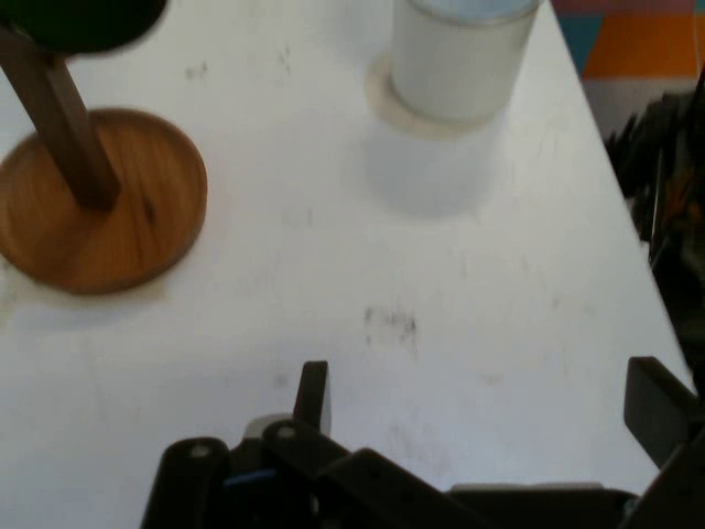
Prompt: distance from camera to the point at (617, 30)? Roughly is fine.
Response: 123 centimeters.

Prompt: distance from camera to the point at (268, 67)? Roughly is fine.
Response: 54 centimeters.

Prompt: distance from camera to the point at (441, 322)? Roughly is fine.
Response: 43 centimeters.

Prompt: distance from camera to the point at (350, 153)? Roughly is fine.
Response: 50 centimeters.

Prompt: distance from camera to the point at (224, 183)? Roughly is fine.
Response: 48 centimeters.

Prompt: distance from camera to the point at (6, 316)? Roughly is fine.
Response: 43 centimeters.

